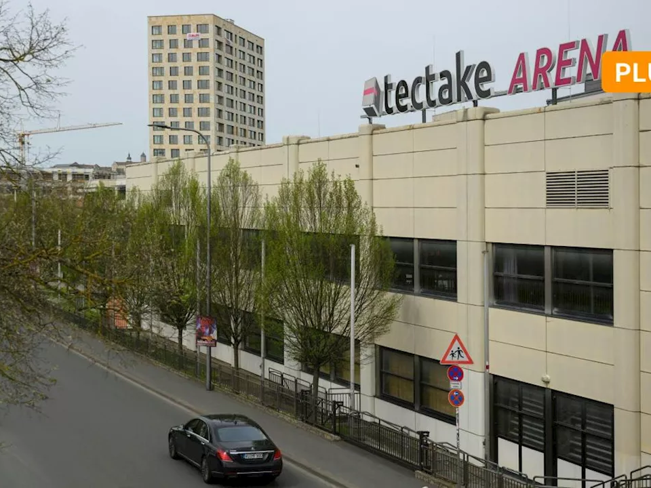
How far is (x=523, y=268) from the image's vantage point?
72.2 feet

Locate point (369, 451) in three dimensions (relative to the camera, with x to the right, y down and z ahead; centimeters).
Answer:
(122, 579, 2375)

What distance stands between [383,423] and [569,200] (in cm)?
1053

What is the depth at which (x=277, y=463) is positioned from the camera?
20.3 m

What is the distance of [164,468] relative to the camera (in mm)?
22070

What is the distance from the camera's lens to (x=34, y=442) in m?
24.4

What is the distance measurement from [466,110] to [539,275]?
5.03 meters

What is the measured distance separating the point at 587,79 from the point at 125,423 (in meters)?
17.2

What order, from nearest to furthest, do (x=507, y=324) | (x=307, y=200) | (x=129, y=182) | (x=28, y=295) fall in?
(x=28, y=295), (x=507, y=324), (x=307, y=200), (x=129, y=182)

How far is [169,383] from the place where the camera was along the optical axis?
3432 centimetres

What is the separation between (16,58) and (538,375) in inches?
590

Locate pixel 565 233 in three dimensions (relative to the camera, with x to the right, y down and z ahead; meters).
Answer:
(5.84, -0.26, 20.57)

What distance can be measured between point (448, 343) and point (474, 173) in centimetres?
499

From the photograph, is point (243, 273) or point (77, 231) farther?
point (243, 273)

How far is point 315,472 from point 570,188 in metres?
9.61

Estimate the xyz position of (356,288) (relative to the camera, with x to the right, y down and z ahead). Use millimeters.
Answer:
(944, 1358, 25973)

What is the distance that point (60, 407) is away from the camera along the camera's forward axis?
95.8 feet

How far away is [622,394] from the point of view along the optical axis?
18.8m

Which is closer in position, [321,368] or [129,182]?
[321,368]

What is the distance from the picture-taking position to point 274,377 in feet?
111

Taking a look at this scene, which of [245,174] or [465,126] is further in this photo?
[245,174]

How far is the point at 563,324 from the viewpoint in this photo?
2066 centimetres

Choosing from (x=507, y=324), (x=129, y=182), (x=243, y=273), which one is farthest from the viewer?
(x=129, y=182)
